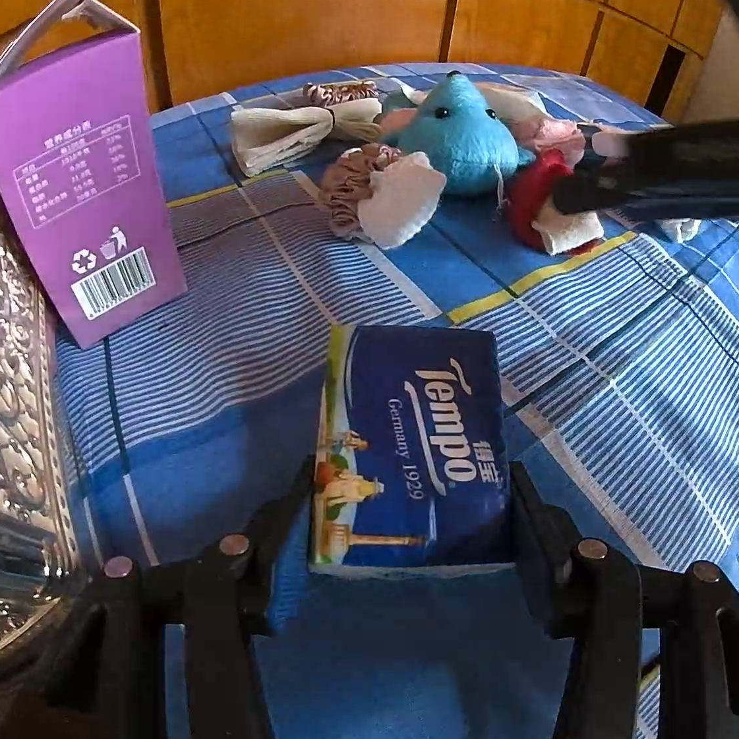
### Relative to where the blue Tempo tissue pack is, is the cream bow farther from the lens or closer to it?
Farther

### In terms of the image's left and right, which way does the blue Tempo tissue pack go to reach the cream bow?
Left

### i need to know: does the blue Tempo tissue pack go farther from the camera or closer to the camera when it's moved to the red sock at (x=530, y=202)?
Farther

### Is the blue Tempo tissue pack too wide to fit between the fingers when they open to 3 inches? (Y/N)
N

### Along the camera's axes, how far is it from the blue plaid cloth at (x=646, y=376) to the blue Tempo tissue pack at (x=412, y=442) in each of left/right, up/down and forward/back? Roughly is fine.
Left by 4 inches, down by 1 inch, back by 2 inches

